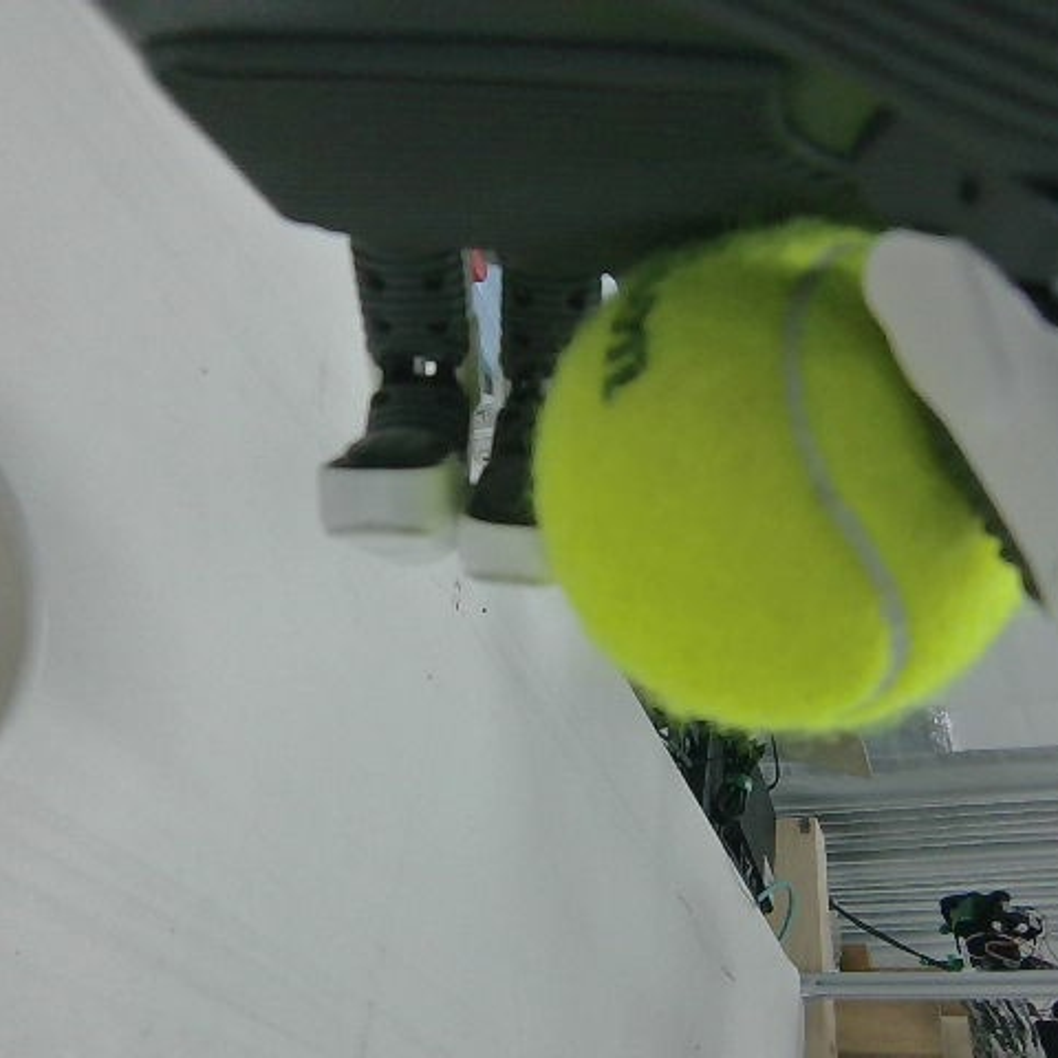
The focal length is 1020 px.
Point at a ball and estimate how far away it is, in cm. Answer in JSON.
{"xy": [770, 477], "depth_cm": 9.6}
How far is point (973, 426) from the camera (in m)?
0.085
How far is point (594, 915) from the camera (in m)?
0.778
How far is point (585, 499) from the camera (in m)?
0.104
